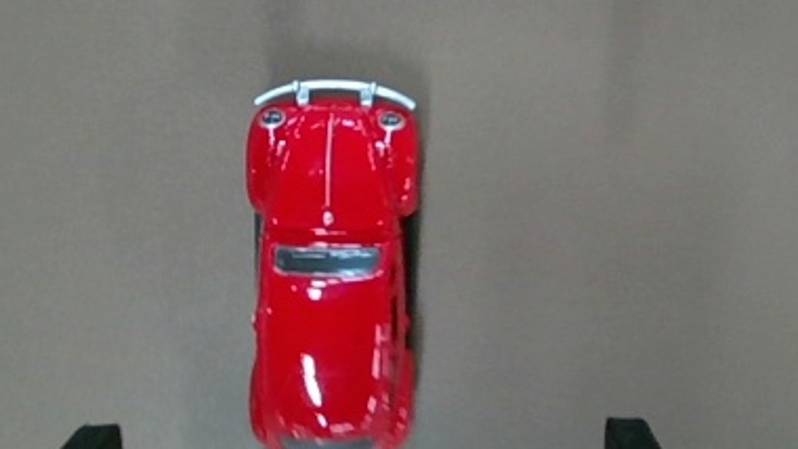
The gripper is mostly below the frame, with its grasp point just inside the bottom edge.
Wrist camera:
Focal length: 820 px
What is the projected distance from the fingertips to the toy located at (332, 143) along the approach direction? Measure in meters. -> 0.047 meters.
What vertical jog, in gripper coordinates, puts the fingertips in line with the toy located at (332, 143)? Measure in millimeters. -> Up 55 millimeters.
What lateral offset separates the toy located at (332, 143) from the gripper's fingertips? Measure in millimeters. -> Left 12 millimeters.
